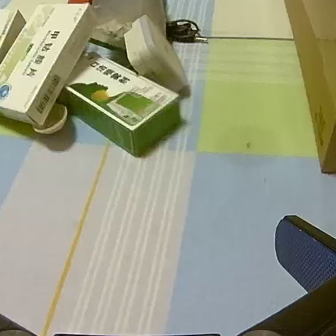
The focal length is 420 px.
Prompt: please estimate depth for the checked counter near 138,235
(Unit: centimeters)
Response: 30.5

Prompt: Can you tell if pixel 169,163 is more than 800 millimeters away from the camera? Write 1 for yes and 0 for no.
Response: 0

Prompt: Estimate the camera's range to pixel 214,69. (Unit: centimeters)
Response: 42.4

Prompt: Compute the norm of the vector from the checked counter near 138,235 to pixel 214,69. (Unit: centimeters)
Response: 20.2

